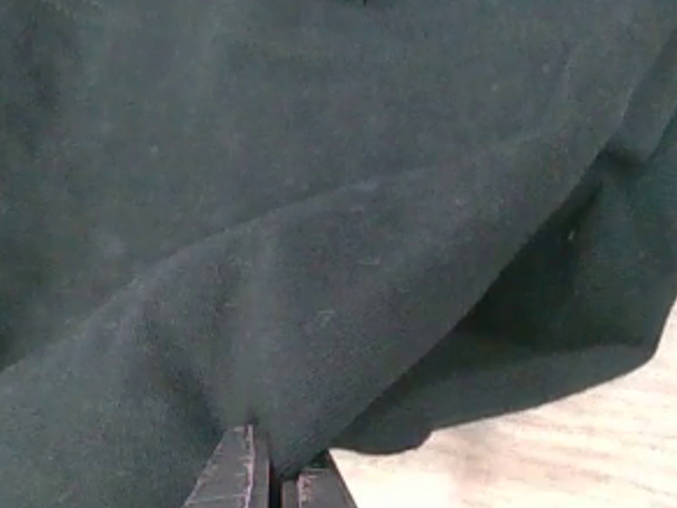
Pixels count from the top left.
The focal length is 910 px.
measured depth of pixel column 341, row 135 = 23.9 centimeters
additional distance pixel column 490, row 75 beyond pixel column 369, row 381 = 10.1 centimeters
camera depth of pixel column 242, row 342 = 14.3 centimeters
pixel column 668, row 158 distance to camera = 23.4 centimeters
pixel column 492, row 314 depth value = 22.6 centimeters
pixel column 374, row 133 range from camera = 23.7 centimeters
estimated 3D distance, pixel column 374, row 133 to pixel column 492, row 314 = 5.5 centimeters
